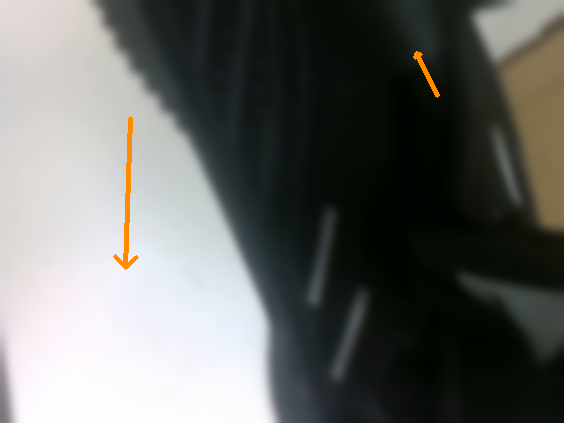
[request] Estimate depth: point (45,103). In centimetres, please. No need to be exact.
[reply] 46cm.
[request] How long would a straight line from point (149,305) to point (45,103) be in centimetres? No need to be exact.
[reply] 19cm.
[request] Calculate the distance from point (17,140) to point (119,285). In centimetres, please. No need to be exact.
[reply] 15cm.
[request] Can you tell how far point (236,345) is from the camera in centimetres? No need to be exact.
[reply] 43cm.
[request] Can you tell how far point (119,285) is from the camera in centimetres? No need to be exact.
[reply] 44cm.
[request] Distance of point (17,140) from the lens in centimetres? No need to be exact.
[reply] 45cm.
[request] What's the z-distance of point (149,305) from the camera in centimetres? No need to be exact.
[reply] 43cm.
